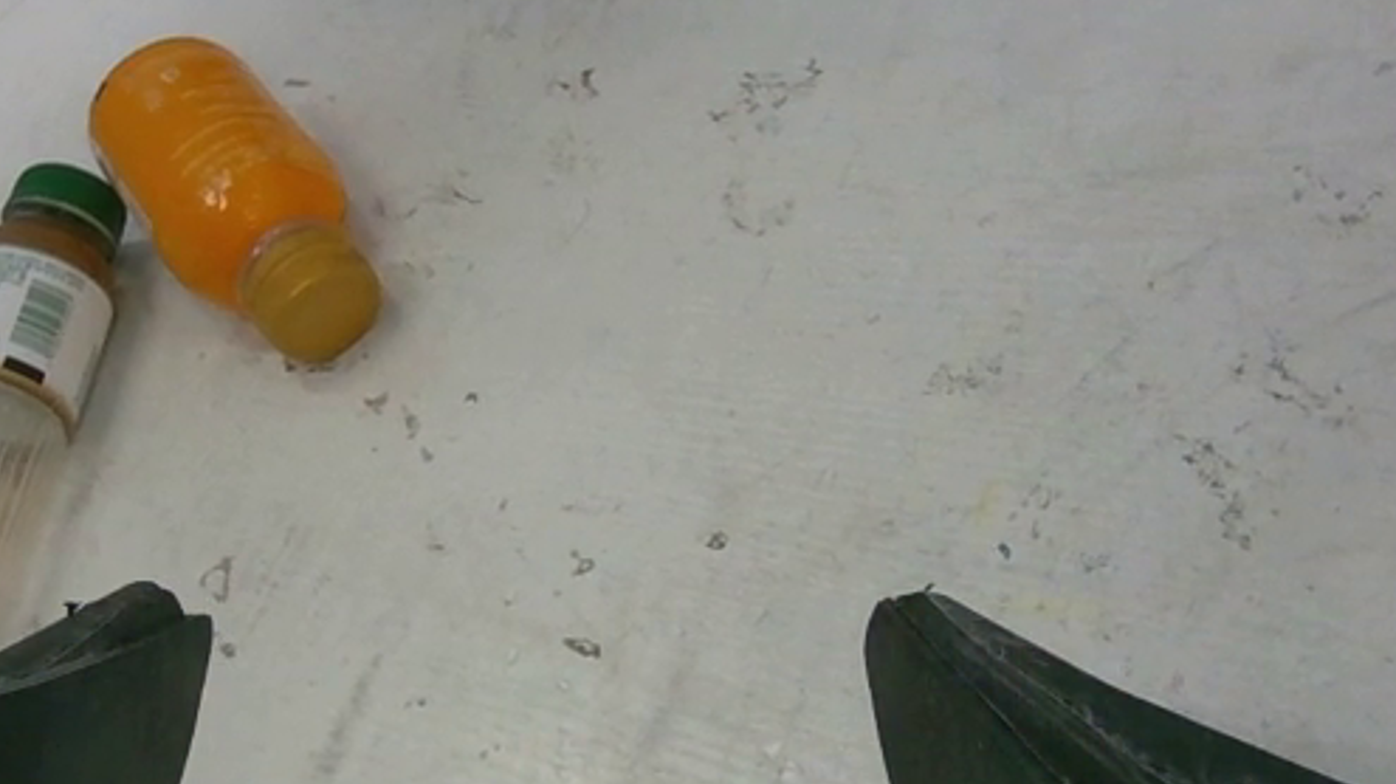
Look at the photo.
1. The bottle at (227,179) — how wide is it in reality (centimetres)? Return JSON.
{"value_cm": 6.1}
